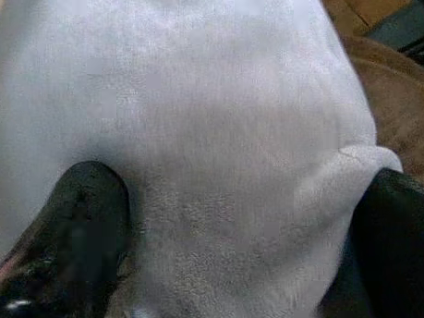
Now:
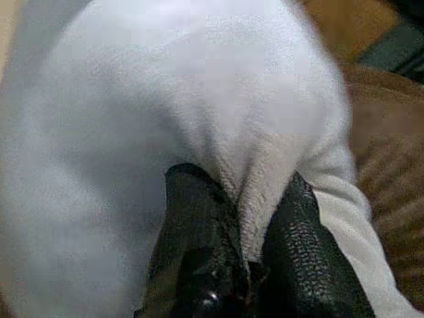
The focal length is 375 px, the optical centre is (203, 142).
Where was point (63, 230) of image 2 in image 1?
hidden
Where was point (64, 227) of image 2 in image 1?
hidden
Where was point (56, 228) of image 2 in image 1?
hidden
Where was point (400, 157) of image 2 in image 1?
[394, 139]
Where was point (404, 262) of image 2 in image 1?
hidden
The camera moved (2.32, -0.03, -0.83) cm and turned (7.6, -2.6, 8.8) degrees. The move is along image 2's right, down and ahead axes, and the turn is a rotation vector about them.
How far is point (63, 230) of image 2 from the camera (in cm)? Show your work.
In image 1: hidden, so can't triangulate
Depth ~ 11.0 cm
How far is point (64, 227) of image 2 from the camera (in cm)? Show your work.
In image 1: hidden, so can't triangulate
Depth ~ 10.9 cm
